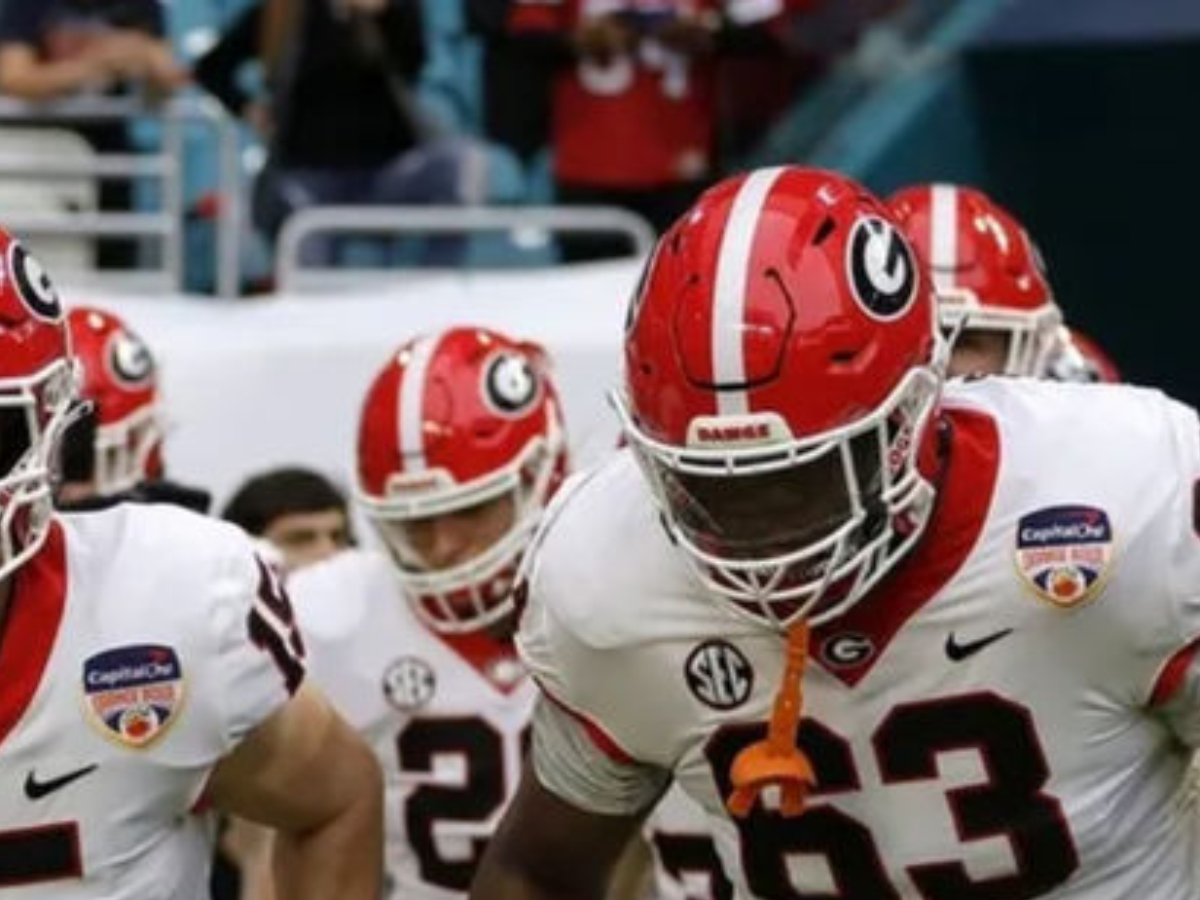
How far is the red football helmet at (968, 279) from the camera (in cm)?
1307.0
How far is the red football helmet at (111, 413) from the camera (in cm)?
1442.2
